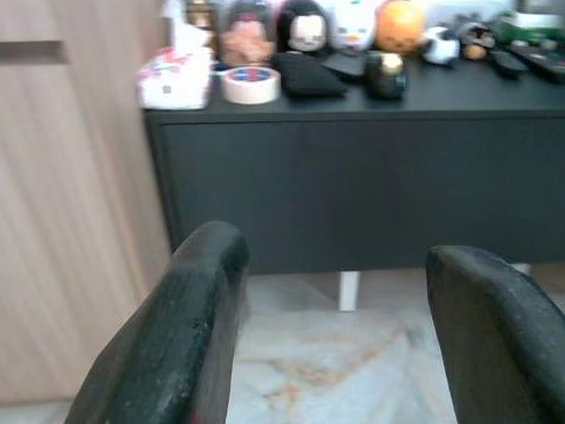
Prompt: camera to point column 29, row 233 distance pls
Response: Around 0.65m

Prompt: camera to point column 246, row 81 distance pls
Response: Around 0.77m

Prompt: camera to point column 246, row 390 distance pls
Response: Around 0.96m

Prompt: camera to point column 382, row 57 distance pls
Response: Around 0.80m

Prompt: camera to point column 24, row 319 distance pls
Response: Around 0.75m

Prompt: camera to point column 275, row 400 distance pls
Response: Around 0.94m

